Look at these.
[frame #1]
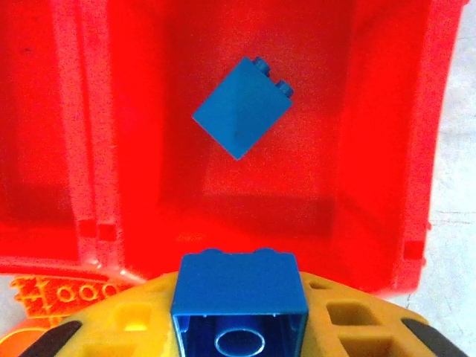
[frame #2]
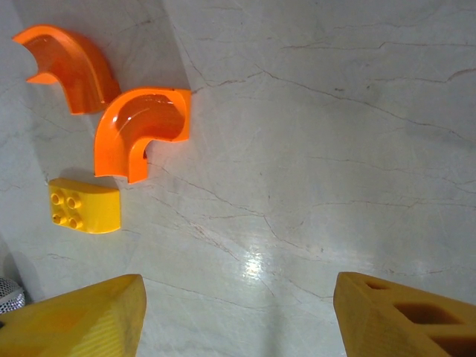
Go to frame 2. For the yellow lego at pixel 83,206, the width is 36 mm.
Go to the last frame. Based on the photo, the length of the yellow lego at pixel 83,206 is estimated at 52 mm.
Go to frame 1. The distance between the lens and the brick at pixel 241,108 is 139 mm.
